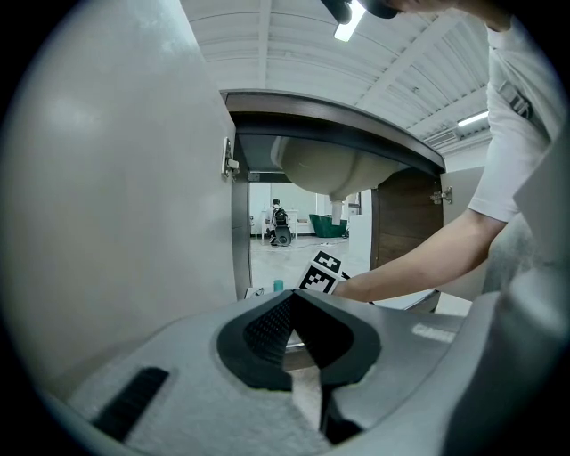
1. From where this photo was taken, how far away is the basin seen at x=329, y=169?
383 millimetres
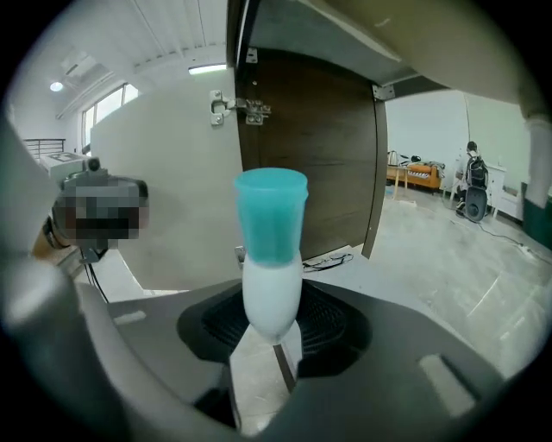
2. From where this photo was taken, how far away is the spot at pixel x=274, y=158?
254 millimetres
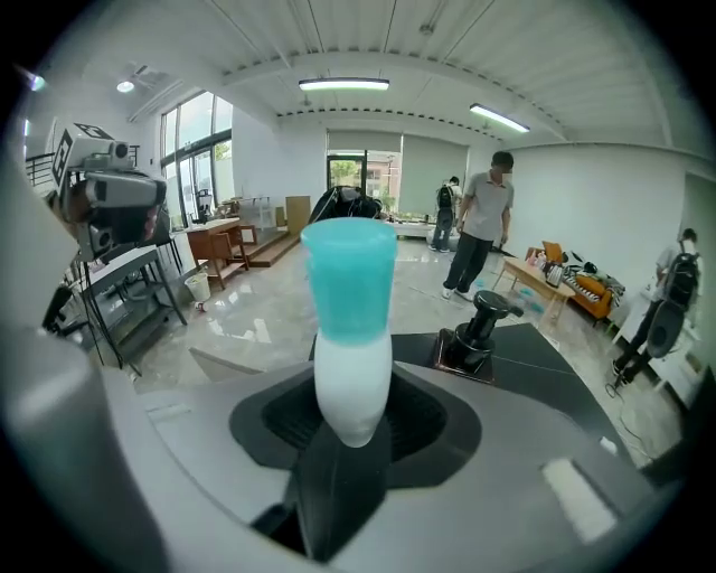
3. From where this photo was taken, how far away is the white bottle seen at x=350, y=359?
63 millimetres
